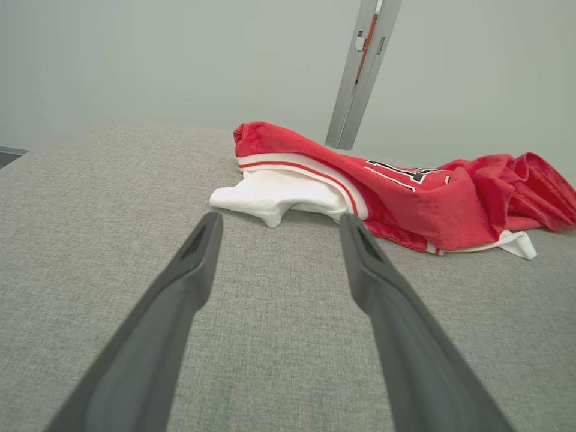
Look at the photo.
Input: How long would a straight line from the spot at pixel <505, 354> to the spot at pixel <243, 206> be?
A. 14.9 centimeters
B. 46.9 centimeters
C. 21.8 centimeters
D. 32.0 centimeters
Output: C.
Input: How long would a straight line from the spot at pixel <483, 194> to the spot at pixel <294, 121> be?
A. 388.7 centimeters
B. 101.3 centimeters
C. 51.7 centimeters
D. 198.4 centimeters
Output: C.
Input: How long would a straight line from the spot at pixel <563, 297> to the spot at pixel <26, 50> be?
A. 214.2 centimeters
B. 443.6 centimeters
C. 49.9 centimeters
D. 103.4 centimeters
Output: D.
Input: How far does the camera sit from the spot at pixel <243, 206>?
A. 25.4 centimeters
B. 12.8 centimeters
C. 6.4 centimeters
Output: A.
